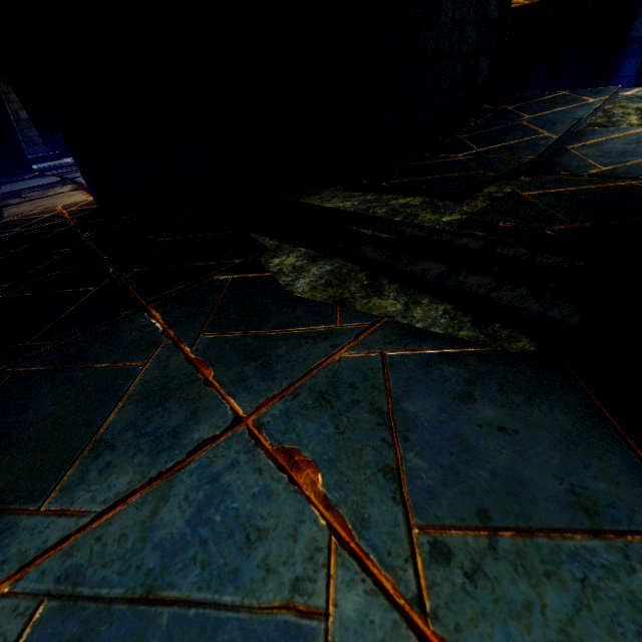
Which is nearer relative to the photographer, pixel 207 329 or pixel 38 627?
pixel 38 627

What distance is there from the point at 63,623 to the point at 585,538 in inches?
43.6

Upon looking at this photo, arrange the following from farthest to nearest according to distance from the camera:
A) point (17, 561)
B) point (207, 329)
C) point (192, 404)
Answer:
point (207, 329) → point (192, 404) → point (17, 561)

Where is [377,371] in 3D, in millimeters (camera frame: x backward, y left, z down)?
(-1144, -202, 180)

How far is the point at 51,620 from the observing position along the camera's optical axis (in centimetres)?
68

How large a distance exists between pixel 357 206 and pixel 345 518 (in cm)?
209

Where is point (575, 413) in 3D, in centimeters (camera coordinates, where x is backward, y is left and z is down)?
(-91, -72, 26)

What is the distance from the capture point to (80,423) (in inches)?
44.3

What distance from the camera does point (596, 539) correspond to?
0.67m

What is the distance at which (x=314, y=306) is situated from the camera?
1.55 meters

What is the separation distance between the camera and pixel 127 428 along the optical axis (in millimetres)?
1078

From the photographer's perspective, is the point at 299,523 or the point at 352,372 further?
the point at 352,372

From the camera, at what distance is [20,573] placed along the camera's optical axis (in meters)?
0.76

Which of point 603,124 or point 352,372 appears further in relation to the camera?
point 603,124

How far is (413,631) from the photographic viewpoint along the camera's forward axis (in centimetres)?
60

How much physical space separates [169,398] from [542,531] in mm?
1148

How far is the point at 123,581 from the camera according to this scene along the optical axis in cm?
72

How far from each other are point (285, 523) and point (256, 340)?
2.50 ft

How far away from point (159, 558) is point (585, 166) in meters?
3.69

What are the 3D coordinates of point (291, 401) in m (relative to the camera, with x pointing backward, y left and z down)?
(-1.08, 0.10, 0.27)

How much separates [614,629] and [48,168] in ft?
49.7

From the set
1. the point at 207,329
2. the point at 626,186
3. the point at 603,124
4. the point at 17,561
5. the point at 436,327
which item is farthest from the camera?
the point at 603,124

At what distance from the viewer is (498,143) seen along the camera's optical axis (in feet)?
10.5
